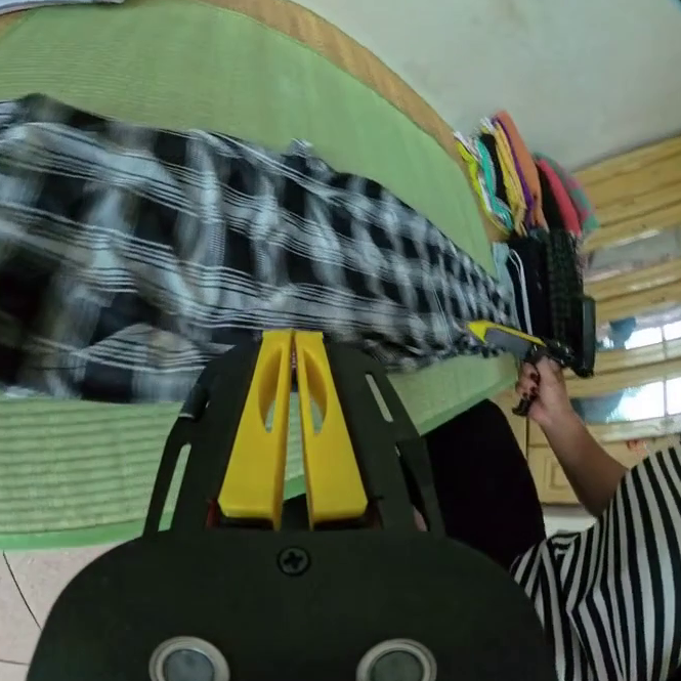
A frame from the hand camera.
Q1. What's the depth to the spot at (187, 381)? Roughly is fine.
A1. 22cm.

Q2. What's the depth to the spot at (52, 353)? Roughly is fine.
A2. 14cm.

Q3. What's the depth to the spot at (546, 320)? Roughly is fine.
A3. 87cm.

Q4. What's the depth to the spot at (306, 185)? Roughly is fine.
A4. 35cm.

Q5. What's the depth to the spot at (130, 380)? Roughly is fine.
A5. 19cm.

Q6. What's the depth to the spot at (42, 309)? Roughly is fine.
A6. 14cm.

